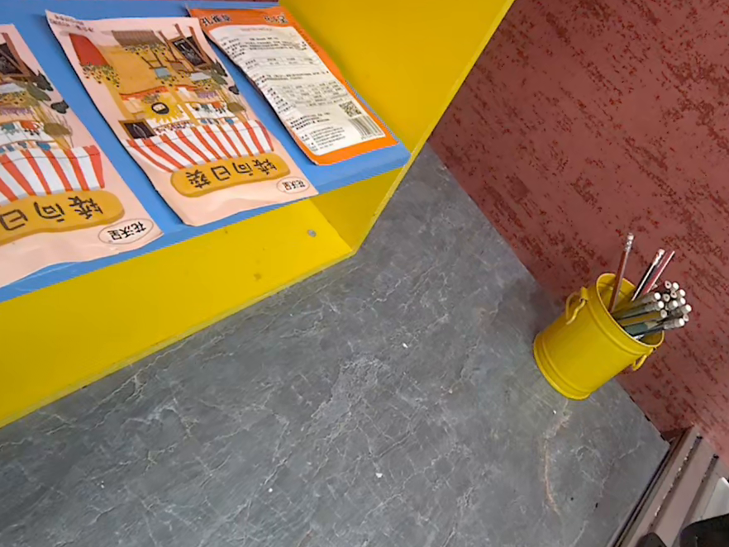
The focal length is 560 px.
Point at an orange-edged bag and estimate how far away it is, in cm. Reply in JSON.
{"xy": [262, 40], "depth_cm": 48.4}
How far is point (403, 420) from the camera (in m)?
0.521
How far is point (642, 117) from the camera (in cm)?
69.2
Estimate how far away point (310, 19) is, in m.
0.533
